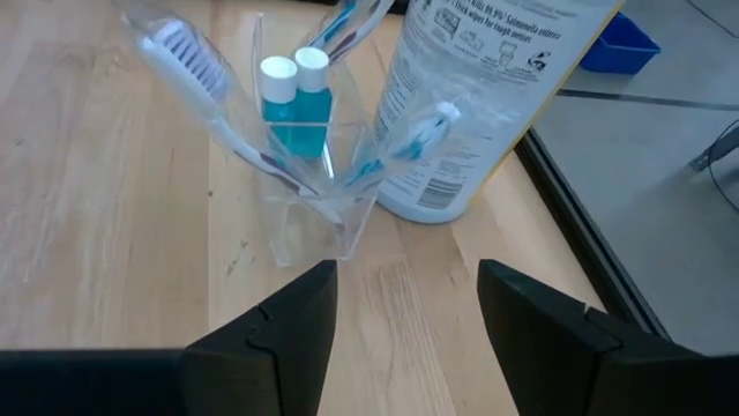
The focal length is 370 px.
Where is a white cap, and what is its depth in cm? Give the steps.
Position in the image: (278, 68)
Edge pixels: (278, 57), (278, 103)
Apparent size = 103 − 57 = 46 px
Real size ≈ 2.8 cm
Distance from the camera = focal length × real size / apparent size = 370 × 2.8 / 46 = 22.5 cm
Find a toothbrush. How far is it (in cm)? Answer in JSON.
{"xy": [178, 52], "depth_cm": 11.3}
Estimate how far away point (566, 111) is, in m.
2.17
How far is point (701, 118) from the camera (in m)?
2.55
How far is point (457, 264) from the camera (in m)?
0.29
